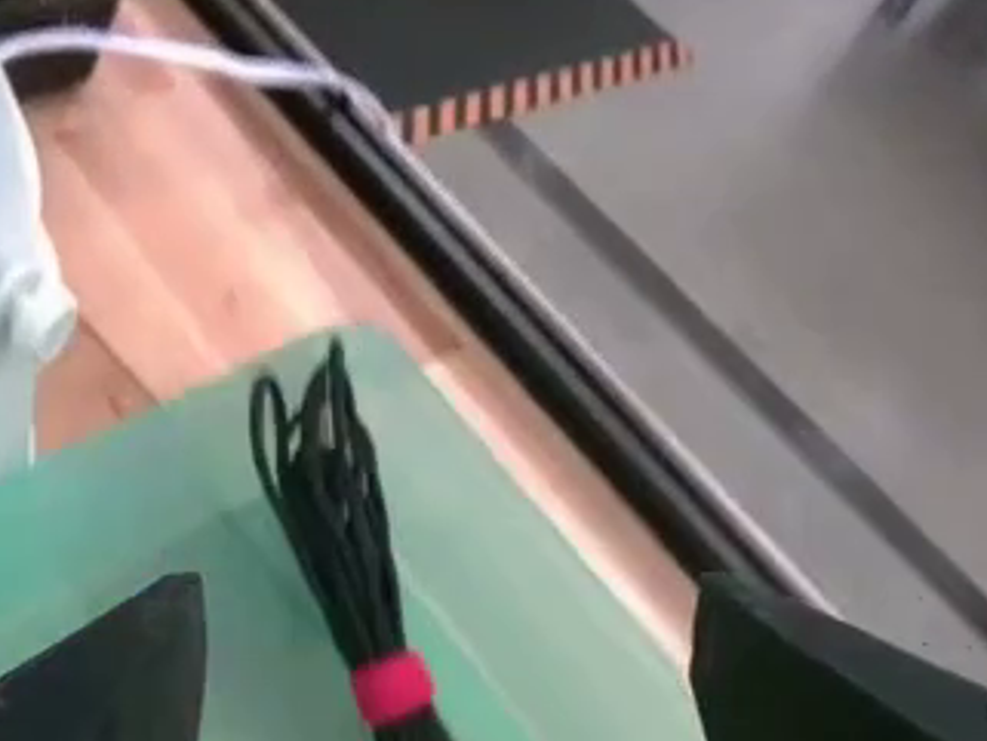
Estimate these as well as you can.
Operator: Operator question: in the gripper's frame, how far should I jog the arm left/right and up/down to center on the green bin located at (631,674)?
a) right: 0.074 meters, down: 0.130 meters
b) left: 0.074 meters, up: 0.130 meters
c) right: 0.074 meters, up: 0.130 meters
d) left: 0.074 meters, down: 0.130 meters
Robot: a
